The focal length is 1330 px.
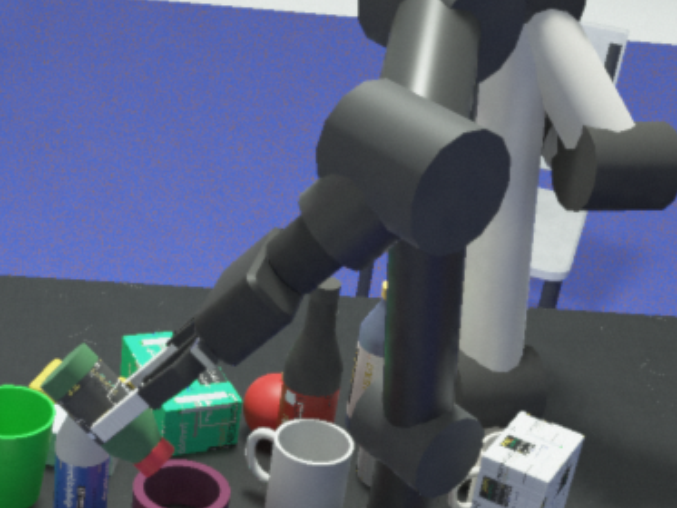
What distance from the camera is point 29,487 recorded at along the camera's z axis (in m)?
1.284

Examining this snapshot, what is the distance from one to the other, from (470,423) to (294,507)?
8.57 inches

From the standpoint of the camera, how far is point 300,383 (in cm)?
134.1

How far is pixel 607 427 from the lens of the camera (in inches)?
62.59

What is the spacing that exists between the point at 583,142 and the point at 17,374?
2.236 feet

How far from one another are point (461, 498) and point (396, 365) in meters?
0.319

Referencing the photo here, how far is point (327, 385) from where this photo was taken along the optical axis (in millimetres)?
1343

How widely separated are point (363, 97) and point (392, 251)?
271 millimetres

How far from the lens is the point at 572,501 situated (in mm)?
1442

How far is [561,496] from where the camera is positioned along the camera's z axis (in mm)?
1247

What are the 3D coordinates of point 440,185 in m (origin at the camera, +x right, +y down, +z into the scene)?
(0.061, -0.041, 0.815)

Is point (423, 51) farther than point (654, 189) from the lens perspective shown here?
No

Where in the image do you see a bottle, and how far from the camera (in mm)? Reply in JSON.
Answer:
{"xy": [78, 487], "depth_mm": 1226}

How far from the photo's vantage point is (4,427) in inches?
52.07

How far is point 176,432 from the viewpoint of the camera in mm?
1401

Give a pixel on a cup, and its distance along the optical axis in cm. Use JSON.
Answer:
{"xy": [8, 458], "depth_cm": 124.8}

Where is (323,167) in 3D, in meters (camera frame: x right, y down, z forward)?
(-0.010, -0.055, 0.866)
